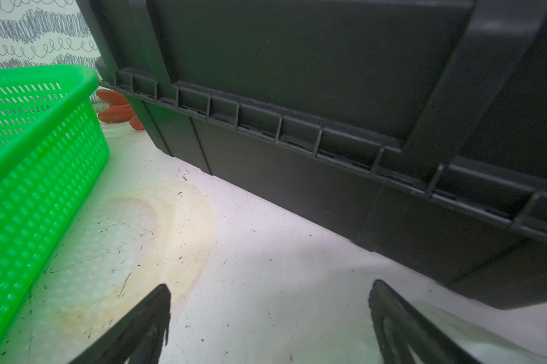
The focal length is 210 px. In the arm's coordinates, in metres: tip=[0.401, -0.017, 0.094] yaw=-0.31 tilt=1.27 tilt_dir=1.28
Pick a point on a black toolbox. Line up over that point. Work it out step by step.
Black toolbox: at (326, 92)
Spot straight below the gripper: (272, 335)
Error right in the picture ≈ 0.032 m
Error up in the picture ≈ 0.077 m
Picture right, in the arm's axes = (cos(yaw), sin(yaw)) = (cos(-0.31), sin(-0.31)) = (0.952, -0.305)
Picture up, in the arm's axes = (-sin(yaw), cos(yaw)) = (0.305, 0.952)
Move = error right · picture right + error up · picture up = 0.032 · (0.952, -0.305) + 0.077 · (0.305, 0.952) = (0.054, 0.064) m
Target = tip + move = (0.401, -0.017) + (0.054, 0.064) = (0.455, 0.047) m
Length of the move = √(0.054² + 0.064²) = 0.084 m
Lined up before moving (within 0.02 m)? 0.084 ≥ 0.02, so no
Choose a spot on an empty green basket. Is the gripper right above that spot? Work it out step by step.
Empty green basket: at (24, 187)
Spot straight below the gripper: (272, 335)
Error right in the picture ≈ -0.195 m
Error up in the picture ≈ 0.075 m
Picture right, in the arm's axes = (cos(yaw), sin(yaw)) = (cos(-0.31), sin(-0.31)) = (0.952, -0.305)
Picture up, in the arm's axes = (-sin(yaw), cos(yaw)) = (0.305, 0.952)
Move = error right · picture right + error up · picture up = -0.195 · (0.952, -0.305) + 0.075 · (0.305, 0.952) = (-0.163, 0.131) m
Target = tip + move = (0.401, -0.017) + (-0.163, 0.131) = (0.238, 0.114) m
Length of the move = √((-0.163)² + 0.131²) = 0.209 m
Lined up (within 0.02 m)? 0.209 ≥ 0.02, so no
